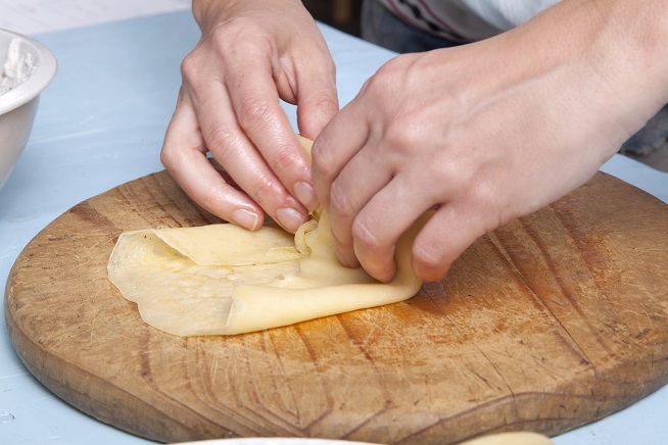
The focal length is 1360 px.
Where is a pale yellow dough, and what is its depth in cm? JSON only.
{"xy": [245, 278], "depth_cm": 72.9}
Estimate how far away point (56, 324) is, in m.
0.69
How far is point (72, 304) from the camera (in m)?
0.70
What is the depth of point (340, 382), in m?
0.63
